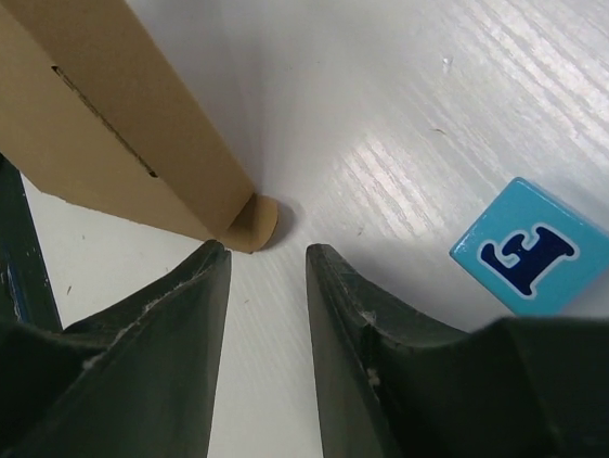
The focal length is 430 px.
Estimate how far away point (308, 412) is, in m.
0.178
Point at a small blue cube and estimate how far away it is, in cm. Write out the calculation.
Pixel: (530, 249)
Opposite edges: (496, 296), (572, 210)
Apparent span = √((572 − 496)² + (296 − 210)²) = 115 px
Actual span ≈ 2.9 cm
Distance = focal length × actual span ÷ apparent span = 430 × 2.9 ÷ 115 = 10.8 cm
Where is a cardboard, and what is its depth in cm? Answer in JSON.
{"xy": [65, 83], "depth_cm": 13.8}
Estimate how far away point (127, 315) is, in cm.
8.0
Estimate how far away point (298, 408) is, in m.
0.181
